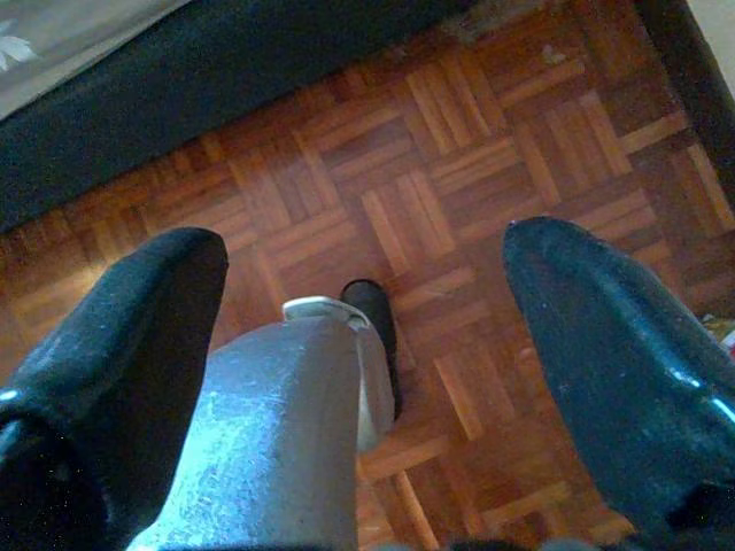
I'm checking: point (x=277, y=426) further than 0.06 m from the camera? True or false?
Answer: True.
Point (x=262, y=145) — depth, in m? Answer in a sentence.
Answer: The distance from the camera to point (x=262, y=145) is 0.653 m.
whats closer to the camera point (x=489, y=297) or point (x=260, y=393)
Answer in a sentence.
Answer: Of point (x=489, y=297) and point (x=260, y=393), the lower depth value goes to point (x=260, y=393).
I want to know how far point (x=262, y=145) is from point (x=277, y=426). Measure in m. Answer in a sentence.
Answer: From point (x=262, y=145) to point (x=277, y=426) it is 0.583 m.
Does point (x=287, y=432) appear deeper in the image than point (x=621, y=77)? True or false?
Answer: False.
